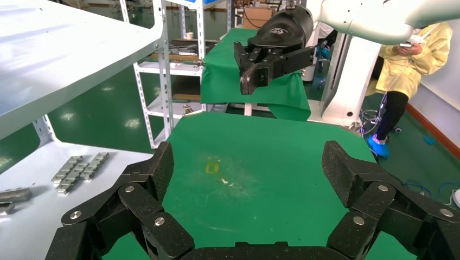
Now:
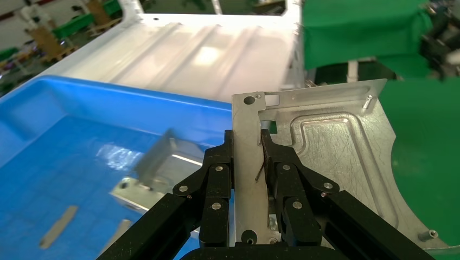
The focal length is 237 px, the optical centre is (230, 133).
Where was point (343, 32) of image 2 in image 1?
[238, 76]
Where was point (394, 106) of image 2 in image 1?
[247, 136]
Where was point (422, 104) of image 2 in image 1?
[268, 138]
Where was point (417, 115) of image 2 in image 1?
[261, 145]
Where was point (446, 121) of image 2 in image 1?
[280, 153]
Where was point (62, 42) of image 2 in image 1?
out of view
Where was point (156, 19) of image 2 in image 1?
out of view
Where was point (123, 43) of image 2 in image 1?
out of view
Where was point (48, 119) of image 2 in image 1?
out of view
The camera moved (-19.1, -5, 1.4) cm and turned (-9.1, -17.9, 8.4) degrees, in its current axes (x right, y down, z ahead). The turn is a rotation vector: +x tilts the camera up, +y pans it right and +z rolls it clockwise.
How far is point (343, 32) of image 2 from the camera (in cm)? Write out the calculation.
In image 1: (238, 76)
Lens distortion: small
With the camera's turn undone = (238, 76) rotated by (9.1, 17.9, -8.4) degrees = (305, 23)
Parallax in x = 305 − 343 = -38 px
Pixels from centre = 305 − 230 = 75 px
Depth = (focal length × move right − pixels from centre × move ahead) / parallax = (237 × (-19.1) − 75 × 1.4) / (-38) = (-4526.7 − 105) / (-38) = -4631.7 / (-38) = 121.9 cm
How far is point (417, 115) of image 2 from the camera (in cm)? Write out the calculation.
In image 1: (261, 145)
Lens distortion: small
With the camera's turn undone = (261, 145) rotated by (9.1, 17.9, -8.4) degrees = (341, 95)
Parallax in x = 341 − 417 = -76 px
Pixels from centre = 341 − 230 = 111 px
Depth = (focal length × move right − pixels from centre × move ahead) / parallax = (237 × (-19.1) − 111 × 1.4) / (-76) = (-4526.7 − 155.4) / (-76) = -4682.1 / (-76) = 61.6 cm
